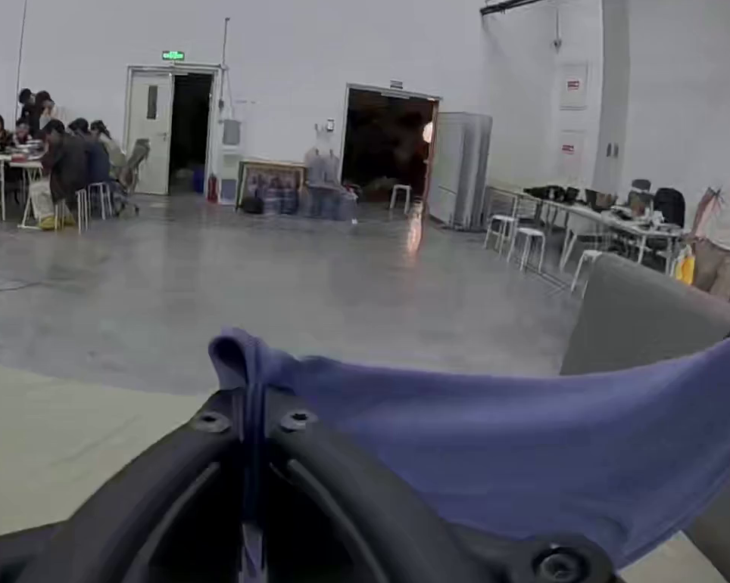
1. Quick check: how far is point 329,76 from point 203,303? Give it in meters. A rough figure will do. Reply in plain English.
The distance is about 4.8m.
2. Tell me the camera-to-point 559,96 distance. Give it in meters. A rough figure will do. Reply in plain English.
7.3m or so.
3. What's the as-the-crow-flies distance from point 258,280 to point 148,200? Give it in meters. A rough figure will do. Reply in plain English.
It's about 3.3m.
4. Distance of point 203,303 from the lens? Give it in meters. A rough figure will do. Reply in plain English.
It's about 2.9m away.
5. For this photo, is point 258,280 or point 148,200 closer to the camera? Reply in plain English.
Point 258,280 is in front.
